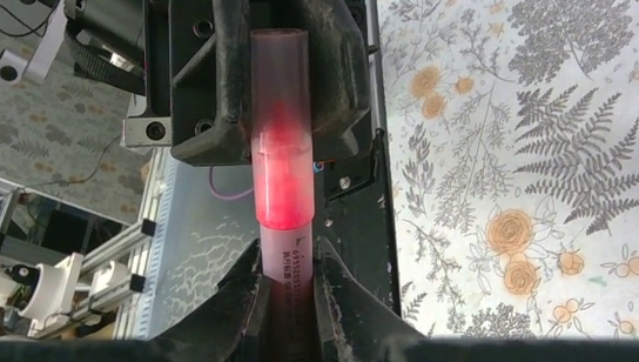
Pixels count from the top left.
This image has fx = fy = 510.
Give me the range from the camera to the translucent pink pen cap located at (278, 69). The translucent pink pen cap located at (278, 69) has a depth from the camera of 96 millimeters.
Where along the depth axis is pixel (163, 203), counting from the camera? Measured from the camera, pixel (163, 203) is 931 millimeters away.
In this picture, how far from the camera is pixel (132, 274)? Measured from the camera, pixel (132, 274) is 850 millimeters away.
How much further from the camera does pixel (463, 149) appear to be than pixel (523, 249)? In this image, pixel (463, 149) is behind pixel (523, 249) by roughly 82 millimeters.
